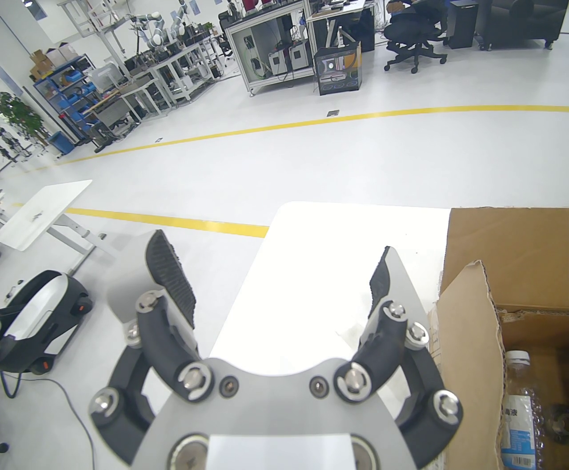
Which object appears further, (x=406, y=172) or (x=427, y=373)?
(x=406, y=172)

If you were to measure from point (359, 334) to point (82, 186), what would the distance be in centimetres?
178.6

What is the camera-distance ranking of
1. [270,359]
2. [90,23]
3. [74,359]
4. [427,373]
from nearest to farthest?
[427,373]
[270,359]
[74,359]
[90,23]

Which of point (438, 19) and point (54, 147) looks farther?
point (54, 147)

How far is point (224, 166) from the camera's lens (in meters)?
2.154

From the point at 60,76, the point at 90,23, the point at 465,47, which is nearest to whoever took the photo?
the point at 465,47

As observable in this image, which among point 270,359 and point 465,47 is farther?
point 465,47

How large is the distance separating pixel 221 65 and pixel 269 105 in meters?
3.230

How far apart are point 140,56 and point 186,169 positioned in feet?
12.042

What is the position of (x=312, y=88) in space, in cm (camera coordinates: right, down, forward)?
(46.4, -192.0, 269.2)

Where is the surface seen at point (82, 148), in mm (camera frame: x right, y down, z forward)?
(-4425, -2003, 4545)

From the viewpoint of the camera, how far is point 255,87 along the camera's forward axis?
3014mm

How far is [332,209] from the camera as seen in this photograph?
616 mm

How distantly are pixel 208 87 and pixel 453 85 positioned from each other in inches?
167.57

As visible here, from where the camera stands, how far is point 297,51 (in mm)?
2598

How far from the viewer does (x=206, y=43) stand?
464.8cm

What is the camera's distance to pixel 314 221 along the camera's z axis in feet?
2.001

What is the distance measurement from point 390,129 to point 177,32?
15.124 ft

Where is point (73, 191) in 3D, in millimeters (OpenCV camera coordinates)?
(-1355, -302, 1333)

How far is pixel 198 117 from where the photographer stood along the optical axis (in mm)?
3290

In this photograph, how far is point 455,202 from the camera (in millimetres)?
1193

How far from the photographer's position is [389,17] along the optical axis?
351.0cm

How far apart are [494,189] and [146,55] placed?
224.43 inches
